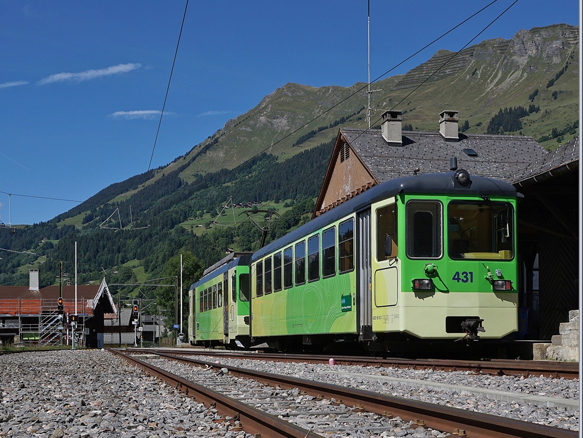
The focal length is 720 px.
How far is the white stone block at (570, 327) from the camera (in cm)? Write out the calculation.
Opposite edges: (559, 329), (578, 326)
Actual size ≈ 34.7 cm
Size in the image = √((578 − 559)² + (329 − 326)²) = 19 px
Distance = focal length × actual size ÷ size in the image = 720 × 34.7 ÷ 19 = 1314.9 cm
